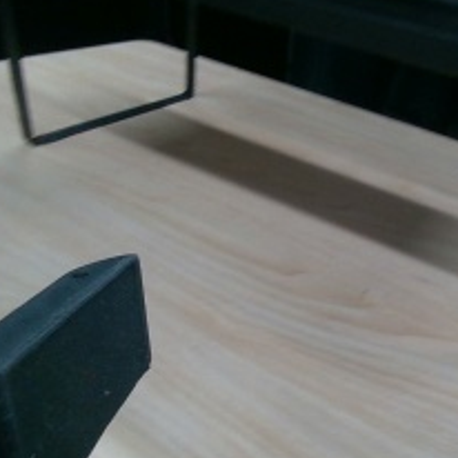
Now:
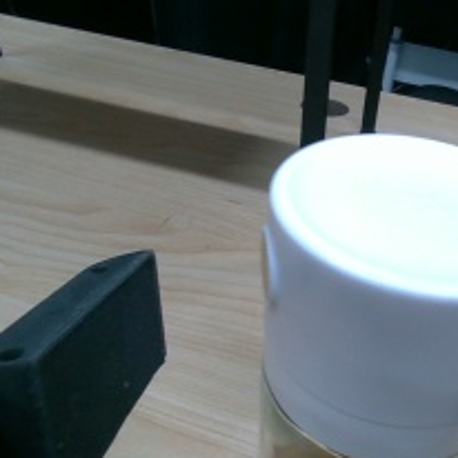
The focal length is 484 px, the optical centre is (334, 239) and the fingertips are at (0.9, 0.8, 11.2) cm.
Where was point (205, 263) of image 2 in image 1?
[409, 348]
